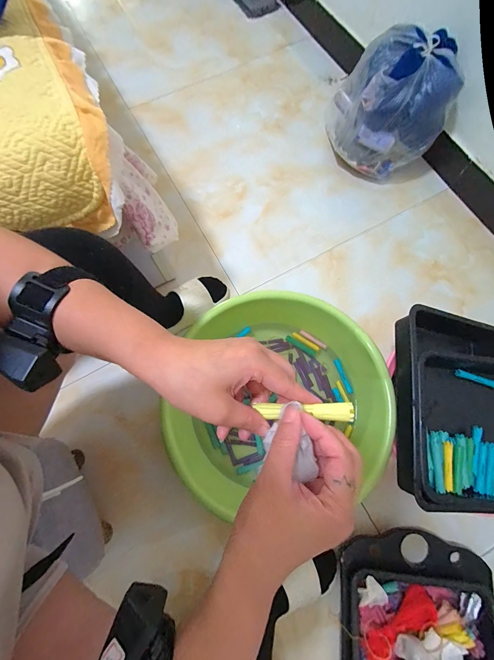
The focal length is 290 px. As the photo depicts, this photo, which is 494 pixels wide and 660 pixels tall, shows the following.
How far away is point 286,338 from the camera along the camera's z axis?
0.724m

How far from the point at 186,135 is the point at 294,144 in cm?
36.5

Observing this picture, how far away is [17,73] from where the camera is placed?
0.396 meters

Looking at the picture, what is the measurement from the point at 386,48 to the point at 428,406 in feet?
2.801

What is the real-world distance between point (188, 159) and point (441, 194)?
31.57 inches

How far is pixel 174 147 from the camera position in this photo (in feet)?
3.170

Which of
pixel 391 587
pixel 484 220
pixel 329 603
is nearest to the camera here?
pixel 391 587

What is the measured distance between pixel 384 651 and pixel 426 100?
3.746ft

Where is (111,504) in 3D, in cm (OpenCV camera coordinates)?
(-30.5, 39.4, 66.2)

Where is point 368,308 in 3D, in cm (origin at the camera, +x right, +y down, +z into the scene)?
(33.3, -5.9, 80.4)

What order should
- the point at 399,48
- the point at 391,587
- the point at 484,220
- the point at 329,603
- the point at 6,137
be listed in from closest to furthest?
the point at 6,137, the point at 391,587, the point at 329,603, the point at 399,48, the point at 484,220

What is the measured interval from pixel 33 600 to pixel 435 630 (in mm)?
628

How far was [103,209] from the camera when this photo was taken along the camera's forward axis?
46.3cm

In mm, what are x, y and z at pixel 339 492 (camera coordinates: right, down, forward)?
(65, 113, 205)

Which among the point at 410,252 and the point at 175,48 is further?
the point at 175,48

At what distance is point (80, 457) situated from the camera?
2.291 feet

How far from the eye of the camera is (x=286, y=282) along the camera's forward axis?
32.52 inches

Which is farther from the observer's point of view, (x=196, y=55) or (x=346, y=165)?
(x=196, y=55)

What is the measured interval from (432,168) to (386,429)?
33.19 inches

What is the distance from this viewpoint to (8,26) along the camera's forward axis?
421mm

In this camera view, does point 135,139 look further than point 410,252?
Yes

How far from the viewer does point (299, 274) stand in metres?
0.830

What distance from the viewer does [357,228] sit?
871 mm
